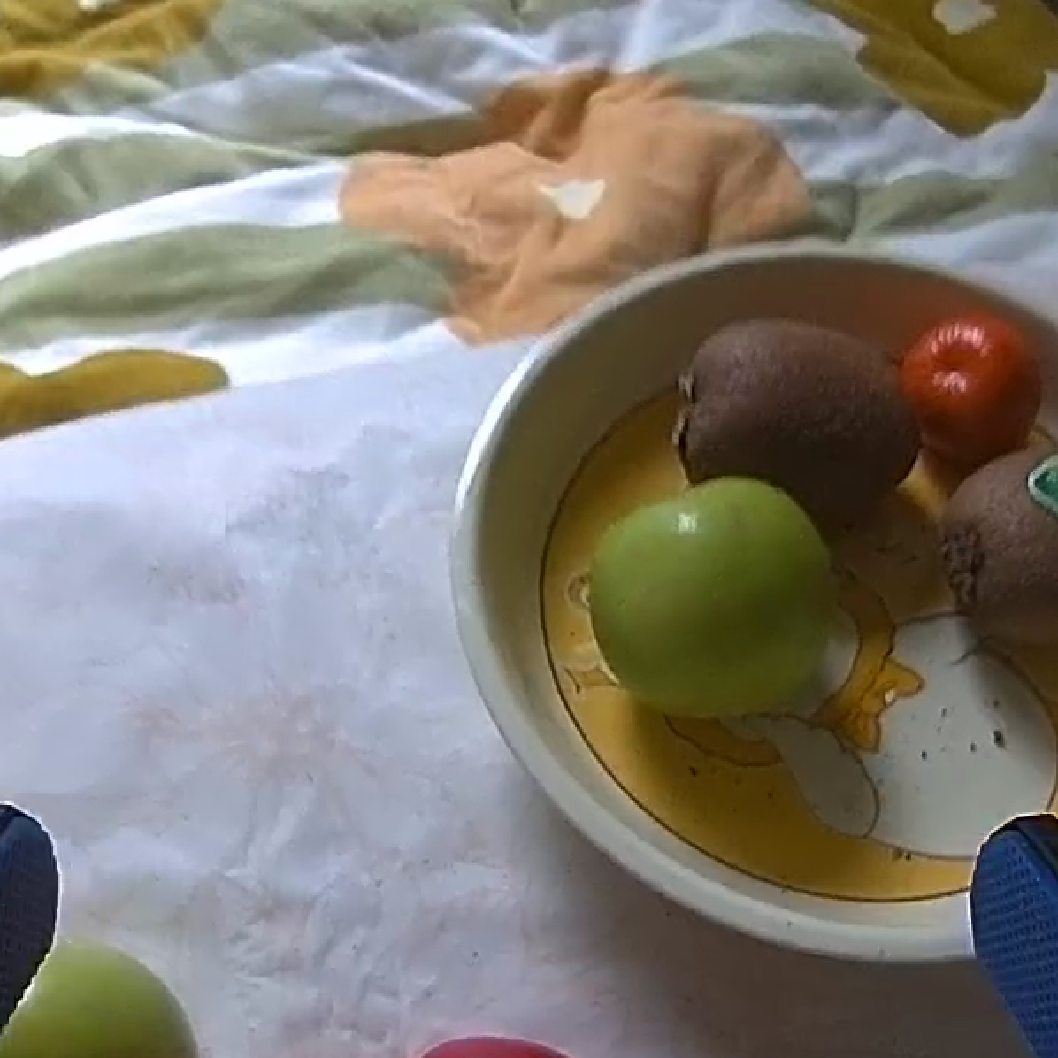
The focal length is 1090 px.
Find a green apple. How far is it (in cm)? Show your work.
Location: (715, 586)
Opposite edges: (590, 596), (834, 596)
Span in the image = 834 − 590 = 244 px
True span ≈ 5.1 cm
Distance = focal length × true span / span in the image = 1090 × 5.1 / 244 = 22.8 cm
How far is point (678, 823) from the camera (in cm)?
22.8
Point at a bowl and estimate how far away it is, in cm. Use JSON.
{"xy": [834, 827], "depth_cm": 22.6}
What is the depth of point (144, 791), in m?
0.25
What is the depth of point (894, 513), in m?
0.28
